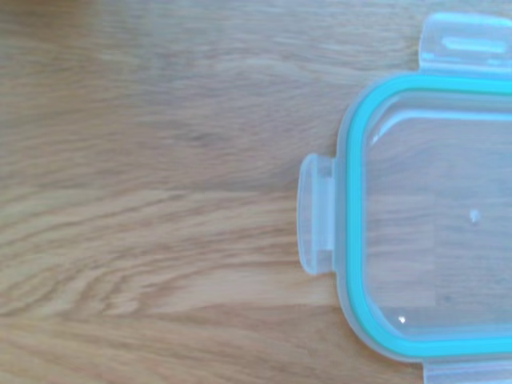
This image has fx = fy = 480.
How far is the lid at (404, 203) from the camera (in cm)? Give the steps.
Actual span ≈ 12.7 cm
Endpoints: (404, 74), (404, 359)
Span in pixels = 359 - 74 = 285 px
Distance from the camera = focal length · actual span / span in pixels = 480 · 12.7 / 285 = 21.4 cm
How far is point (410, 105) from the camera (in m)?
0.226
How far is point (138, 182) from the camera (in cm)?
20.1
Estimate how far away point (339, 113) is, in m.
0.221
